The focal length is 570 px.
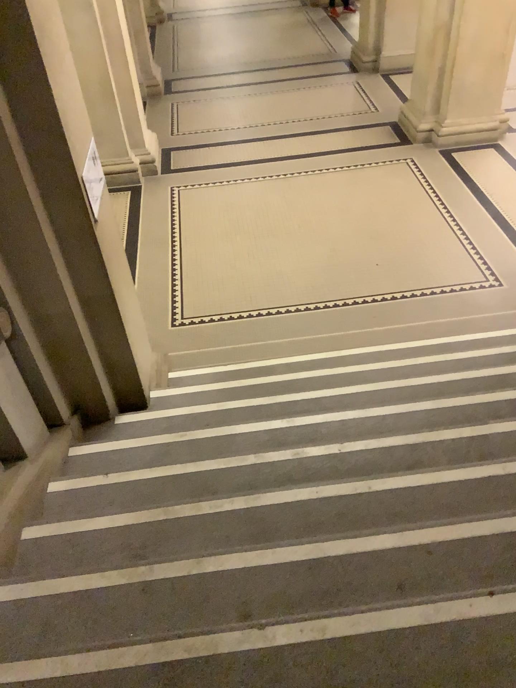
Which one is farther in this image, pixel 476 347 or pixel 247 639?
pixel 476 347

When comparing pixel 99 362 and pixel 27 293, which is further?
pixel 99 362

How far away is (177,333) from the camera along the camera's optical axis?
452 cm

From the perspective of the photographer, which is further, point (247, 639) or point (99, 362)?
point (99, 362)

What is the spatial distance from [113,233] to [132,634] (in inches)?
76.7

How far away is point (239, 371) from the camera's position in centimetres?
388

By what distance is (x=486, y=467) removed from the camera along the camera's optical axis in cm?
232

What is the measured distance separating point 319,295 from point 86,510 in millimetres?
2888

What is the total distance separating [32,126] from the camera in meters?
2.25

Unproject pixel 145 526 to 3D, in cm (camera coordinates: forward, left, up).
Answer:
(218, 43, -73)

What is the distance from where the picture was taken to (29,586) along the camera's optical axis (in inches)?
73.4

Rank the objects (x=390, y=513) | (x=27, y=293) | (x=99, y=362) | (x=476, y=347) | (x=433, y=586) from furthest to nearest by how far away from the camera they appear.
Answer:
(x=476, y=347), (x=99, y=362), (x=27, y=293), (x=390, y=513), (x=433, y=586)

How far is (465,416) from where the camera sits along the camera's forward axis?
283 centimetres

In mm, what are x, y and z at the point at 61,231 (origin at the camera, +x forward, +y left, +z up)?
(2611, 897, 485)

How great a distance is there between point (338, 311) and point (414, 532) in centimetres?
275

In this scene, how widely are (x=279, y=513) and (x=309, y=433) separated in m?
0.69

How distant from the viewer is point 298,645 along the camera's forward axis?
156 cm

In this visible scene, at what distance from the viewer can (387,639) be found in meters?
1.55

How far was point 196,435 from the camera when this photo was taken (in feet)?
9.69

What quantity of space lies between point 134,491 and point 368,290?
2897mm

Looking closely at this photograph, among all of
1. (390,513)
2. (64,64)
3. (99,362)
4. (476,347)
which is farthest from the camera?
(476,347)

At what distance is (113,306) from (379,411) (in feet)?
5.02

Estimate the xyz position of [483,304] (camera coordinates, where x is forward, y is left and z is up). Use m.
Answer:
(4.46, -1.78, 0.26)
